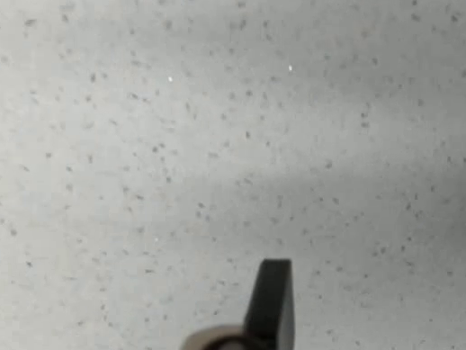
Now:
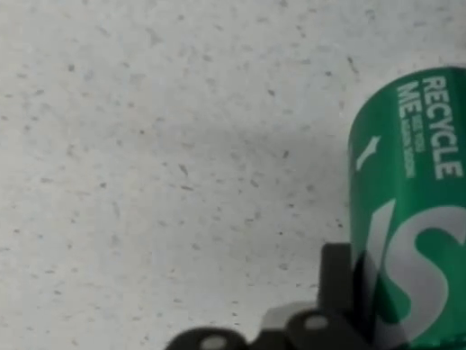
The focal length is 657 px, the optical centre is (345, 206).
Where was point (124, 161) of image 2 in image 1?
out of view
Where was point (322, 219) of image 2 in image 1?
out of view
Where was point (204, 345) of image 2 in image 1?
on the gripper
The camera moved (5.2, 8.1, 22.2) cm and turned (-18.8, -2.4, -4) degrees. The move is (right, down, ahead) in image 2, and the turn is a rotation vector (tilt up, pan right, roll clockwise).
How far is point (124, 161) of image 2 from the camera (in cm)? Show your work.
Same point in image 1: out of view, so can't triangulate
Depth ≈ 21.9 cm
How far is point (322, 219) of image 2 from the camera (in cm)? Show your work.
Same point in image 1: out of view, so can't triangulate
Depth ≈ 24.1 cm
